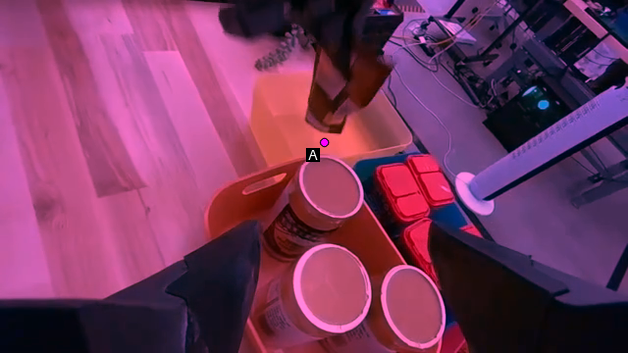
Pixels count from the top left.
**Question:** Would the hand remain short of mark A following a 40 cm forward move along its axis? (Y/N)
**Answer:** N

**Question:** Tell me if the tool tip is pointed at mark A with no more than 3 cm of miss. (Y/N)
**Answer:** N

